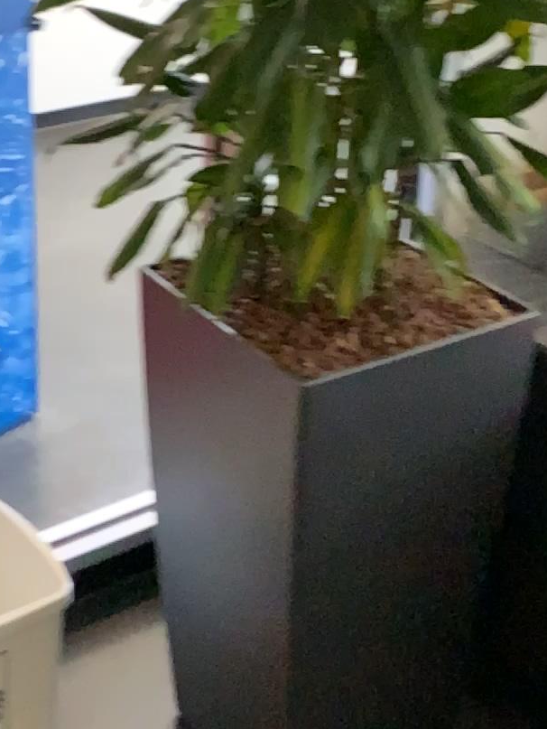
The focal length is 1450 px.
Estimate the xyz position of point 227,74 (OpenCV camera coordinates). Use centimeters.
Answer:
(-5, -31, 155)

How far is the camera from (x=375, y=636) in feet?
6.72

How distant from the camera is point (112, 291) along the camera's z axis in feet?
11.5

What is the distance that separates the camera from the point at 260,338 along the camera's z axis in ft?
5.96

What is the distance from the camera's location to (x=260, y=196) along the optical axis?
1.60 meters

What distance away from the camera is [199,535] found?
201 cm

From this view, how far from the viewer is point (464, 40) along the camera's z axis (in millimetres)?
1591

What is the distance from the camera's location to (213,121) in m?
1.59

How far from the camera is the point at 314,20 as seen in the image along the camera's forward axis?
152 cm

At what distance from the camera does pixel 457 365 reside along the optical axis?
74.4 inches
